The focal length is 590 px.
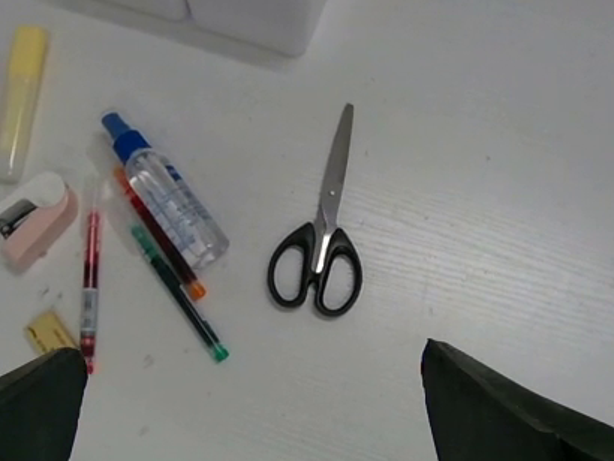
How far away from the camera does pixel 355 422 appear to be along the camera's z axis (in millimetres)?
383

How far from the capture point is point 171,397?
383 millimetres

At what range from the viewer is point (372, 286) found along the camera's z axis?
409mm

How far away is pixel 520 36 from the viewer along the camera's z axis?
0.47 m

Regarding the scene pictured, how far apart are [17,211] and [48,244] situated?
0.03 meters

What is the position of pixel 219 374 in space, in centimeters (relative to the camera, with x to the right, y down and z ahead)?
(-5.9, 9.7, 38.9)

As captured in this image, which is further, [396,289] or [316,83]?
[316,83]

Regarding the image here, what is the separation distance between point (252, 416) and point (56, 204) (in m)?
0.19

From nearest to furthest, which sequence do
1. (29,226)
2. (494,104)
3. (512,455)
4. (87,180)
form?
(512,455) → (29,226) → (87,180) → (494,104)

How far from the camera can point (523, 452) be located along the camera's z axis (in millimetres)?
88

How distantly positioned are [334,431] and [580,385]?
0.17m

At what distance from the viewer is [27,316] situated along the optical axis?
15.55 inches

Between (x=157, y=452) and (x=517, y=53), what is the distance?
1.273 feet

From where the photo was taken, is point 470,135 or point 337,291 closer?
point 337,291

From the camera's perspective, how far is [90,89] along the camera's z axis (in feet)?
1.46

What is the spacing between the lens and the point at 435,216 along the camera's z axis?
1.395ft

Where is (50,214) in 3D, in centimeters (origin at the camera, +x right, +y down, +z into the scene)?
(-17.4, -1.1, 39.2)

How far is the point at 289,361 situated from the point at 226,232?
0.329ft

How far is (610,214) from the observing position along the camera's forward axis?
43.0 cm

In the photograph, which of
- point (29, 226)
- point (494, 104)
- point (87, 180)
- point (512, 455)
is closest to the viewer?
point (512, 455)

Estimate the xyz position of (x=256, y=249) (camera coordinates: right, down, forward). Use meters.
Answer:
(-0.035, 0.014, 0.414)

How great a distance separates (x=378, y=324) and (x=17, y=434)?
0.32m
